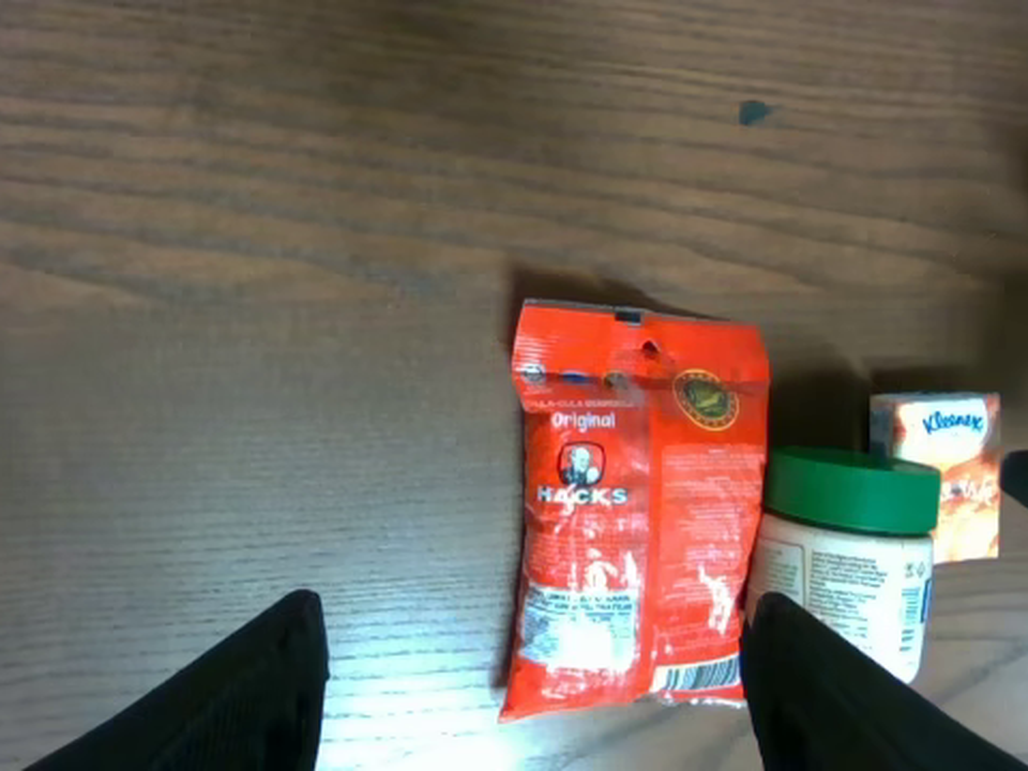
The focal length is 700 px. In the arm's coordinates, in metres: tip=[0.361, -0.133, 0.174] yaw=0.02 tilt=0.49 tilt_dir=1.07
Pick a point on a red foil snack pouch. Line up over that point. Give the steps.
Red foil snack pouch: at (641, 384)
Going straight down, the gripper lands at: (406, 455)
Error right in the image ≈ 0.086 m
Error up in the image ≈ 0.029 m
Image right, in the arm's axes = (cos(yaw), sin(yaw)) = (cos(0.02), sin(0.02)) = (1.000, 0.020)
Image up, in the arm's axes = (-sin(yaw), cos(yaw)) = (-0.020, 1.000)
Move = error right · image right + error up · image up = 0.086 · (1.000, 0.020) + 0.029 · (-0.020, 1.000) = (0.085, 0.031) m
New position = tip + move = (0.361, -0.133) + (0.085, 0.031) = (0.446, -0.102) m
Distance to move = √(0.085² + 0.031²) = 0.090 m
Lined up before moving (within 0.02 m)? 0.090 ≥ 0.02, so no
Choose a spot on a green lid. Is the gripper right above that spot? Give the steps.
Green lid: at (851, 491)
Going straight down, the gripper lands at: (406, 455)
Error right in the image ≈ 0.156 m
Error up in the image ≈ -0.009 m
Image right, in the arm's axes = (cos(yaw), sin(yaw)) = (cos(0.02), sin(0.02)) = (1.000, 0.020)
Image up, in the arm's axes = (-sin(yaw), cos(yaw)) = (-0.020, 1.000)
Move = error right · image right + error up · image up = 0.156 · (1.000, 0.020) + (-0.009) · (-0.020, 1.000) = (0.156, -0.006) m
New position = tip + move = (0.361, -0.133) + (0.156, -0.006) = (0.517, -0.139) m
Distance to move = √(0.156² + (-0.006)²) = 0.156 m
Lined up (within 0.02 m)? 0.156 ≥ 0.02, so no
